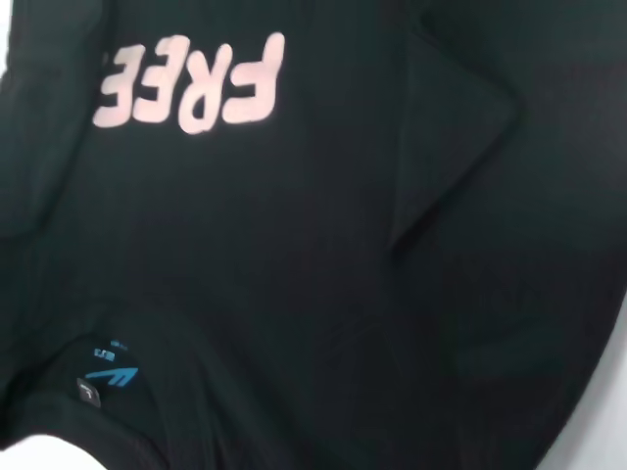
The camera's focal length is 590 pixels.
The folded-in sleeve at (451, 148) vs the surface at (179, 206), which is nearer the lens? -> folded-in sleeve at (451, 148)
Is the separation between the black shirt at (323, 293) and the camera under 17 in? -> yes
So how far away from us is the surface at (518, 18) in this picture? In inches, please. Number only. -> 9.1
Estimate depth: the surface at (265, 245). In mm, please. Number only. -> 280
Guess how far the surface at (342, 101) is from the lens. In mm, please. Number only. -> 272
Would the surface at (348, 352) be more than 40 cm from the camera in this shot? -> no
